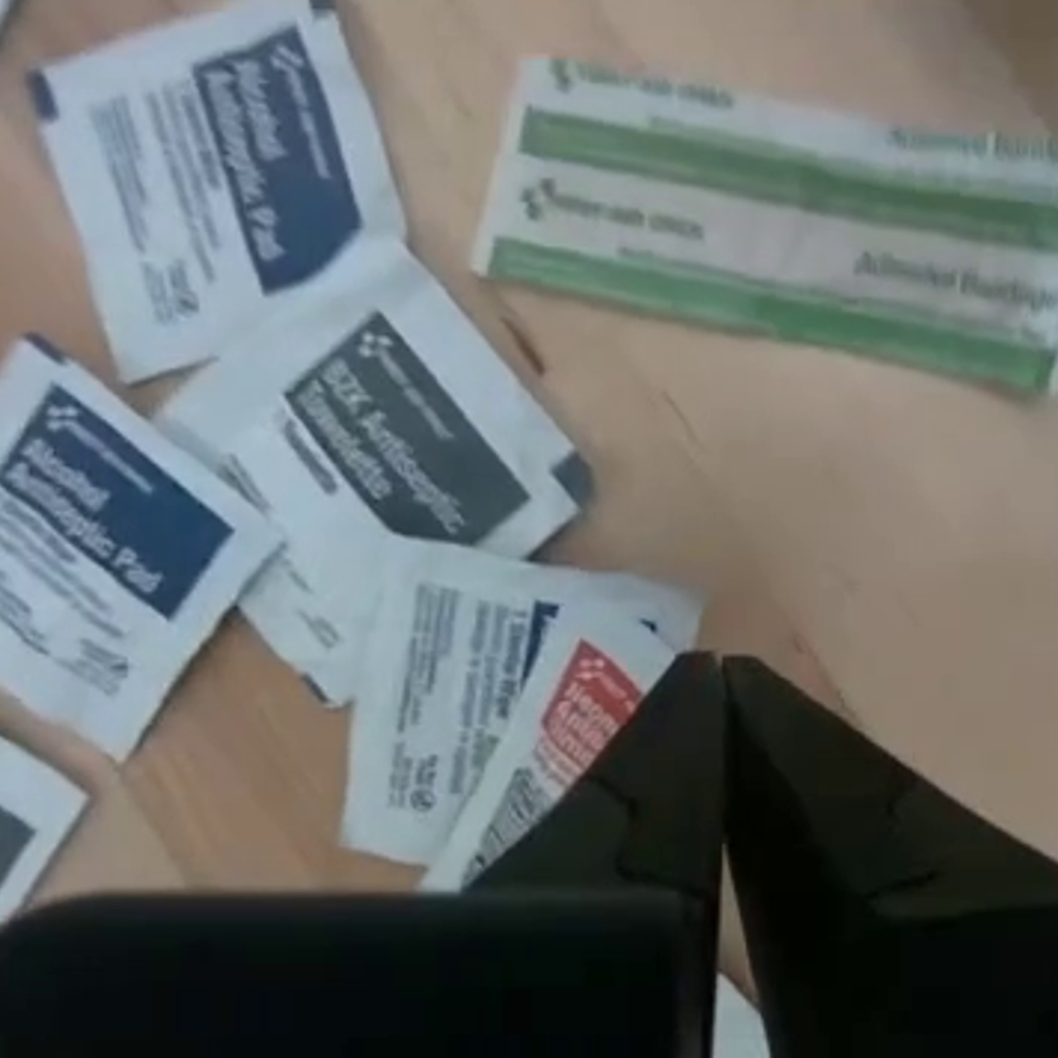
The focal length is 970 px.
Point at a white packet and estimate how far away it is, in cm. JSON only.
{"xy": [206, 120], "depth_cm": 14.9}
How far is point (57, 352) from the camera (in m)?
0.151
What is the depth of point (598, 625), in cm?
14.5
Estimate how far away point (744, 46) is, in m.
0.142
